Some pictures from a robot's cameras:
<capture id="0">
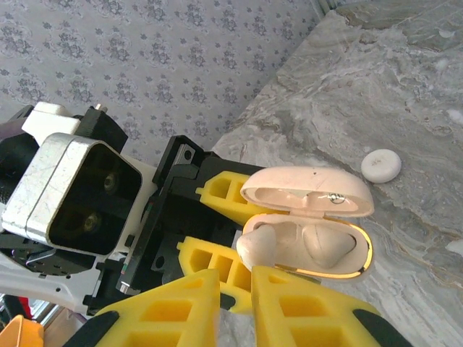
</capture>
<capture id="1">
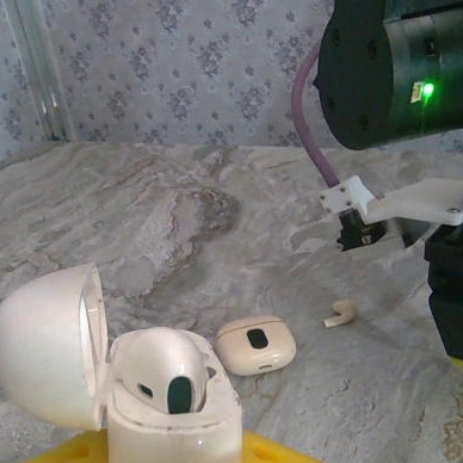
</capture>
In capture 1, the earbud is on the left.
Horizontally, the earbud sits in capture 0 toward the right.
